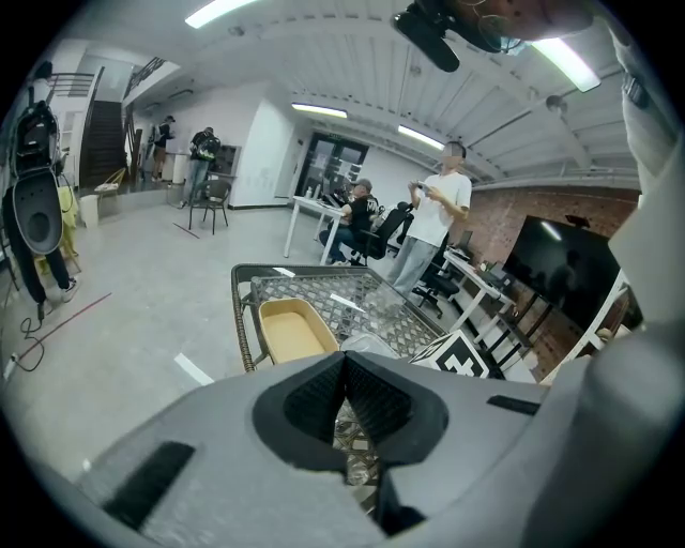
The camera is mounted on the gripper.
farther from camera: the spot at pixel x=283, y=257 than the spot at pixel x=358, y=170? Nope
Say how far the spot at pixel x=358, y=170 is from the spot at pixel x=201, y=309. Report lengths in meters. 5.01
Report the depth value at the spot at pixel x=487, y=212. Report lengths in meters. 2.58
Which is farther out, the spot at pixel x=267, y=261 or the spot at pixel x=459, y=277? spot at pixel x=459, y=277
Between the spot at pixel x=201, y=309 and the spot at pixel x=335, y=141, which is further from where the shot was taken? spot at pixel x=335, y=141
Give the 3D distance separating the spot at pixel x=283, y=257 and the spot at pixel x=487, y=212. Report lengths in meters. 3.95
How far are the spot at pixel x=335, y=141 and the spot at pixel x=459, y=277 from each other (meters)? 4.98
